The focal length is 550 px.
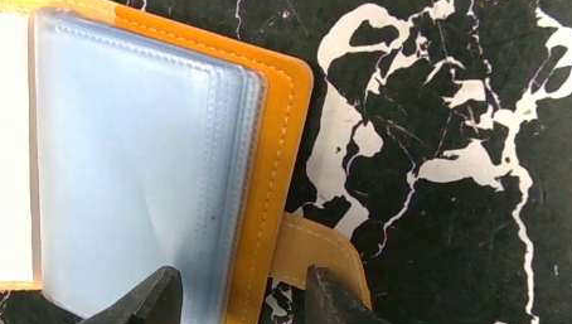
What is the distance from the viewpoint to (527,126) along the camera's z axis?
4.80 inches

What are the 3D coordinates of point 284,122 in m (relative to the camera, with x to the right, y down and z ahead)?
(-0.001, -0.009, 0.137)

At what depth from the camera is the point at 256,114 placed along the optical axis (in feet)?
0.44

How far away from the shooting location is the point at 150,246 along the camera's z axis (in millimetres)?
156

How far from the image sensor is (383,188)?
5.44 inches

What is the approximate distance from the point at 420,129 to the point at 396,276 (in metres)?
0.04

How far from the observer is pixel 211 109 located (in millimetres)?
136

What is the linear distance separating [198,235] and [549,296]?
0.297 feet

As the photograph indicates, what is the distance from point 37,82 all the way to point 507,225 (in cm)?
13.2

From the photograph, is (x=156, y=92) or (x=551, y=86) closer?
(x=551, y=86)

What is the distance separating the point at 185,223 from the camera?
0.15 m

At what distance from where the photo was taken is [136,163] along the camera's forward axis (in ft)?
0.49

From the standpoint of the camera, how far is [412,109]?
13.0 cm

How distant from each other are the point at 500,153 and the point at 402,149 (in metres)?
0.02

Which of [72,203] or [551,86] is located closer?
[551,86]

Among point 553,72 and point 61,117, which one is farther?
point 61,117

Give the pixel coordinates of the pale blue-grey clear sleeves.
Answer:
[136, 159]

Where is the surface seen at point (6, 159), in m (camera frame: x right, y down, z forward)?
(-0.084, -0.001, 0.161)
